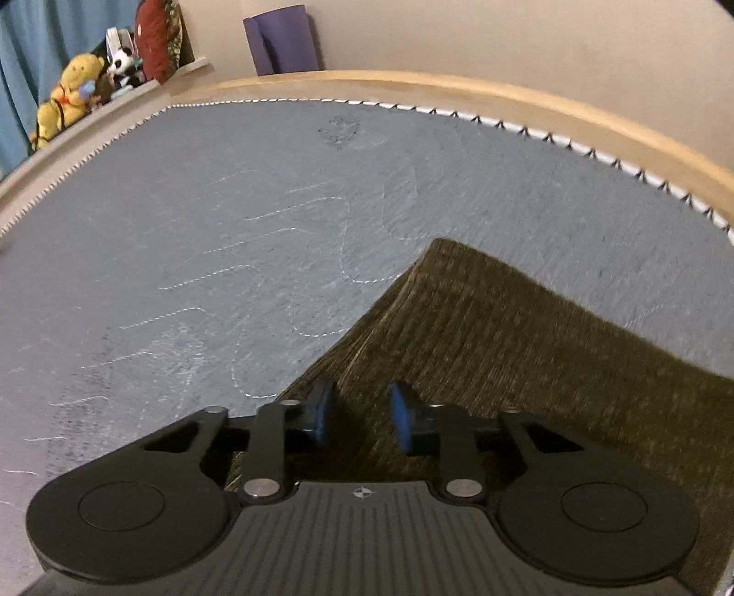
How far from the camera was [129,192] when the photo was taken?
0.432 metres

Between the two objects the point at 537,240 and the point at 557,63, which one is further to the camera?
the point at 557,63

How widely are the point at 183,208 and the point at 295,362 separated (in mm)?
270

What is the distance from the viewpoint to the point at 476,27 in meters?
0.569

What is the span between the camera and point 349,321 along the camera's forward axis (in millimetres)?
197

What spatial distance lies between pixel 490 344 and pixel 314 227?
173mm

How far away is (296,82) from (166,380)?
601 mm

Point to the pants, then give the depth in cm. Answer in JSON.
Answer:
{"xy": [527, 358], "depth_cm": 14.3}

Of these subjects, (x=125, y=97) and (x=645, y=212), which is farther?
(x=125, y=97)

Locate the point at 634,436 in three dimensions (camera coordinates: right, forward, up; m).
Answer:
(0.117, 0.108, -0.055)

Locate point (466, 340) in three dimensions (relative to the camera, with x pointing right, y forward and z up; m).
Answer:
(0.046, 0.149, -0.013)

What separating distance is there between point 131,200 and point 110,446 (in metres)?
0.398

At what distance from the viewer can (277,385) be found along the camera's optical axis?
17.5cm

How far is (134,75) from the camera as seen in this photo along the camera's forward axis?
0.848 metres

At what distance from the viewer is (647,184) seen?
25.1cm

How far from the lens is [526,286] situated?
0.525 ft

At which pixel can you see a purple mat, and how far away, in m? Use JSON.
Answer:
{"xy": [282, 39], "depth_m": 0.769}

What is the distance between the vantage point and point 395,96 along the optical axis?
432 millimetres

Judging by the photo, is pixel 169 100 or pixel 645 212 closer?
pixel 645 212
